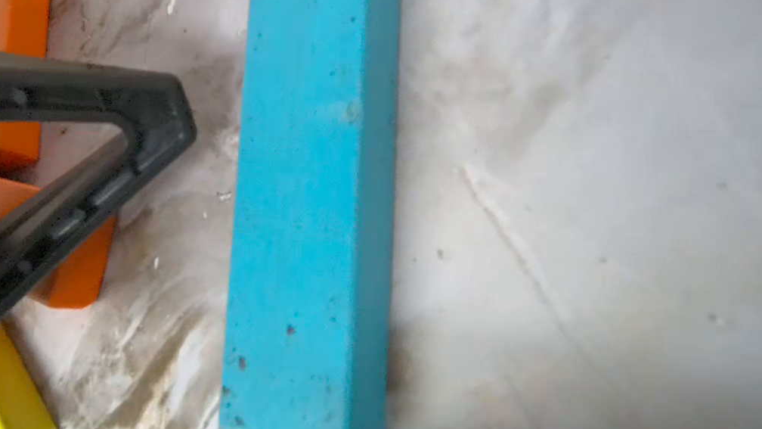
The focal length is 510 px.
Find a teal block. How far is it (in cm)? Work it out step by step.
Location: (313, 182)
Edge pixels: (236, 192), (393, 197)
Span in the image = sqrt((393 - 236)**2 + (197 - 192)**2) = 157 px
Real span ~ 3.1 cm
Depth = focal length * real span / span in the image = 510 * 3.1 / 157 = 10.1 cm
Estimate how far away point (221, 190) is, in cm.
12.7
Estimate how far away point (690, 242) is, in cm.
7.3
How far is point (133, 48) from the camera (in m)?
0.155
